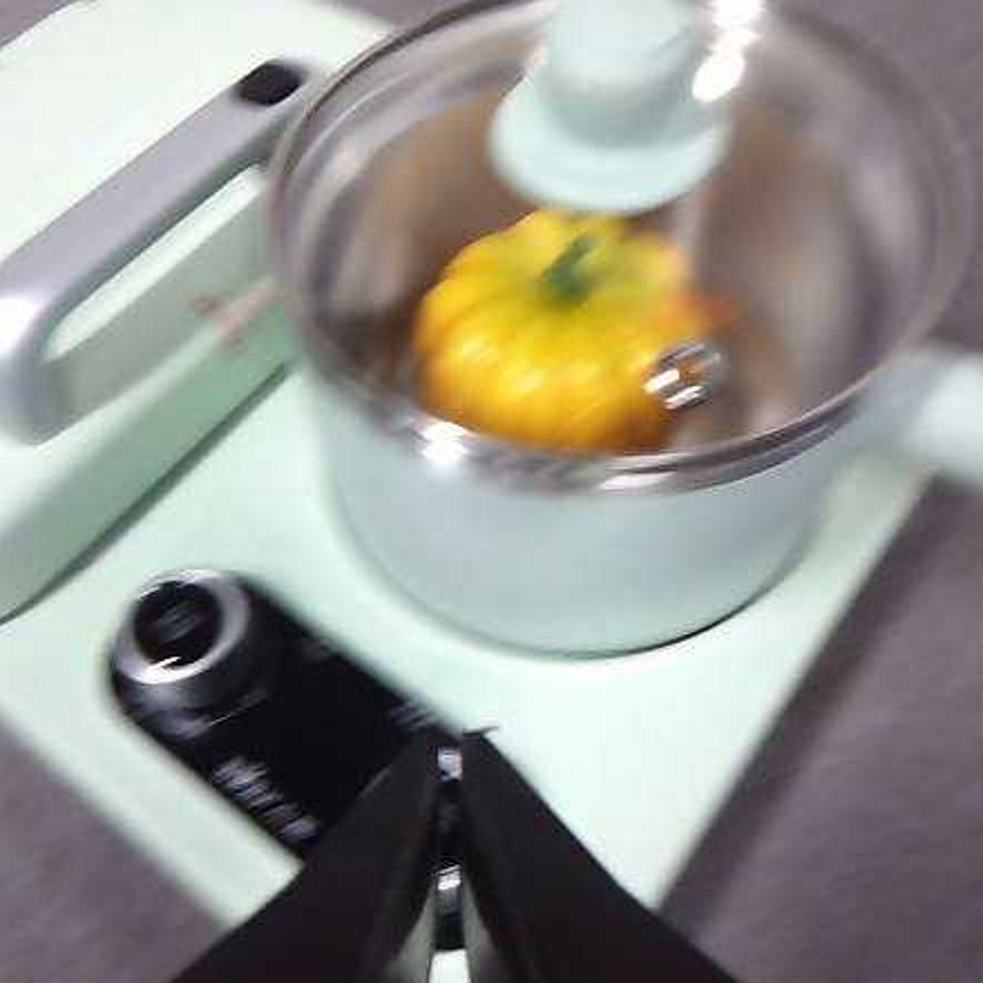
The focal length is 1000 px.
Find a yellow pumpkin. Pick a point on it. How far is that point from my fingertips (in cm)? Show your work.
Where the fingertips would meet: at (452, 770), depth ~ 12.3 cm
Yellow pumpkin: at (550, 336), depth ~ 26.0 cm
Forward = object depth - fingertip depth = 26.0 - 12.3 = 13.7 cm
Right of the fingertips ~ 2.6 cm
Down from the fingertips ~ -7.9 cm
Straight-line distance = sqrt(forward**2 + right**2 + down**2) = sqrt(13.7**2 + 2.6**2 + (-7.9)**2) = 16.0 cm
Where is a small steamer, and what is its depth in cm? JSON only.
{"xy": [606, 510], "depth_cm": 21.2}
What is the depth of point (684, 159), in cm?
21.7
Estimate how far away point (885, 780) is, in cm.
30.9
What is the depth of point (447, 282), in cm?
28.0
